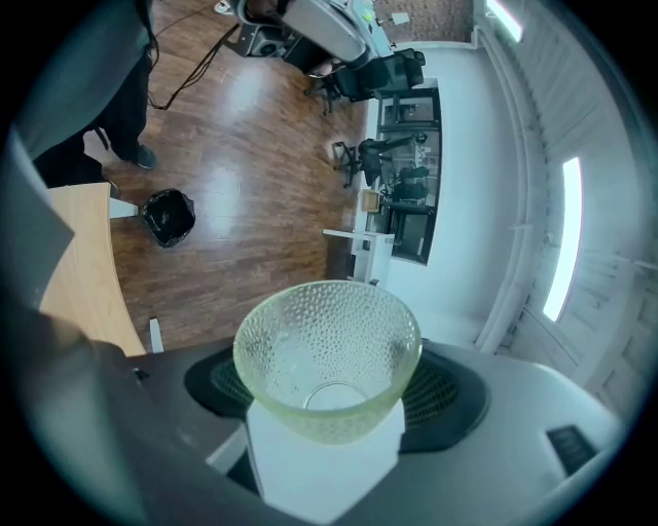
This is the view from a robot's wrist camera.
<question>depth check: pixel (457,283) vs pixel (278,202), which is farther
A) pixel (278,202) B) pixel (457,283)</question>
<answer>B</answer>
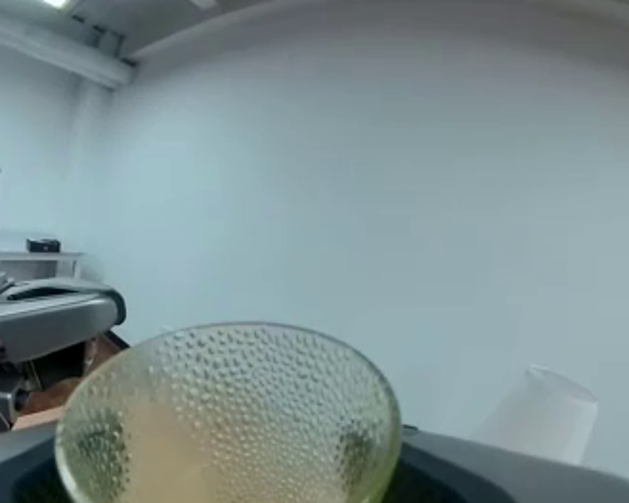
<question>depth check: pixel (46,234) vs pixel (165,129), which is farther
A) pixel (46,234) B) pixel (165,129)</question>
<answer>A</answer>
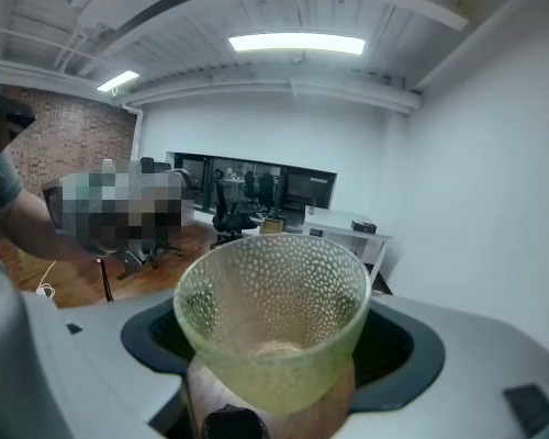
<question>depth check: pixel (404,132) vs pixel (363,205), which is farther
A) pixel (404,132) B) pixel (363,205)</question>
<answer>B</answer>
